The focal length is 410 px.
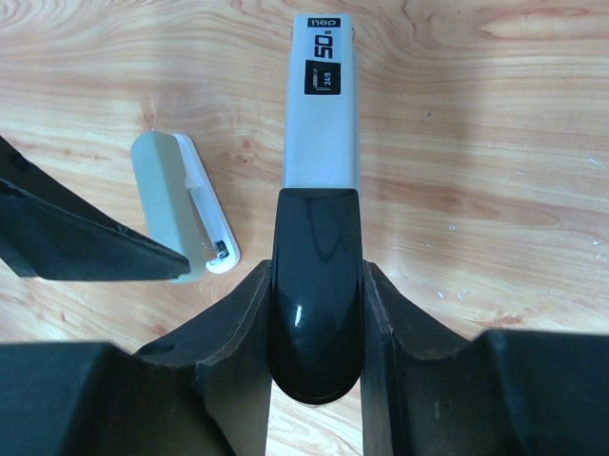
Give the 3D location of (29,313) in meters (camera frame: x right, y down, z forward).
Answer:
(-0.289, 0.090, 0.433)

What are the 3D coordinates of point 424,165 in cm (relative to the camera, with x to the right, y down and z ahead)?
(6.9, -3.5, 23.0)

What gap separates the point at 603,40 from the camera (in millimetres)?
185

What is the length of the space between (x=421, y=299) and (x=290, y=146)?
147mm

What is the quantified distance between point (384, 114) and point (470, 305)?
12.1 centimetres

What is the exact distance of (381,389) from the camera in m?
0.09

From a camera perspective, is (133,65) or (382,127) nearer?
(382,127)

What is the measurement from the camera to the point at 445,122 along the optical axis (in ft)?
0.73

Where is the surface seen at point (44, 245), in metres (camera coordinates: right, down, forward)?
(-0.106, 0.007, 0.169)

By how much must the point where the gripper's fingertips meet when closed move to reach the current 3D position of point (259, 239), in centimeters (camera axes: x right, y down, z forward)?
(-3.0, -0.9, 13.9)

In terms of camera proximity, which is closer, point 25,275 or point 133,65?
point 25,275

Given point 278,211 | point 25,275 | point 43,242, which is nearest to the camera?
point 278,211

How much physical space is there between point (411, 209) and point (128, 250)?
15.2 centimetres

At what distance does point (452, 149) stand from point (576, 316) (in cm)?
10.8

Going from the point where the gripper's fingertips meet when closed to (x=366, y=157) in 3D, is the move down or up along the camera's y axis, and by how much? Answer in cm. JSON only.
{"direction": "up", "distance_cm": 6.0}

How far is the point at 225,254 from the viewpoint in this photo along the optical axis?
0.29 metres

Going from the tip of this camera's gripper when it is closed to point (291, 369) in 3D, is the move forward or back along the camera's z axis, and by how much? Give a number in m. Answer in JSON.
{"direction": "back", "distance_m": 0.037}

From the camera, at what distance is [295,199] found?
4.99 inches

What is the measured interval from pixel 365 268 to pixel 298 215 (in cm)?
2.9

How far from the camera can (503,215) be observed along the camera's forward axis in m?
0.21

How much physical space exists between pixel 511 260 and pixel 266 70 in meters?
0.19

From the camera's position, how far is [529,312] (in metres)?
0.22

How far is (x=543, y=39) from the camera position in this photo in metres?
0.20

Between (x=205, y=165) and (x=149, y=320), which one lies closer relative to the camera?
(x=205, y=165)

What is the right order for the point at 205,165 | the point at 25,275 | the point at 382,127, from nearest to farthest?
the point at 25,275
the point at 382,127
the point at 205,165

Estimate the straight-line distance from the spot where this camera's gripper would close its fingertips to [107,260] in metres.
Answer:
0.09

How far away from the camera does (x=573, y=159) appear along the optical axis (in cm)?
19.7
